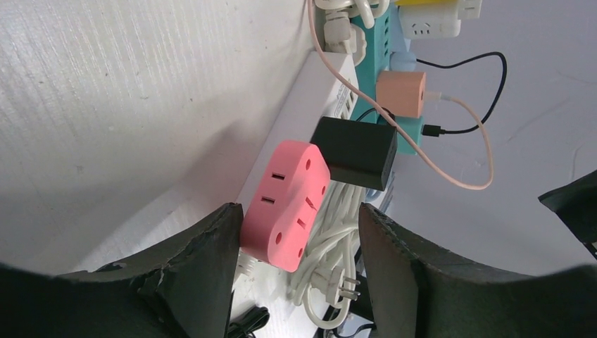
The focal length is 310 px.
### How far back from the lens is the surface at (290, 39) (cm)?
20.8 cm

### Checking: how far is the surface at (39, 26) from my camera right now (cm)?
8.5 cm

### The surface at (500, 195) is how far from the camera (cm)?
64.1 cm

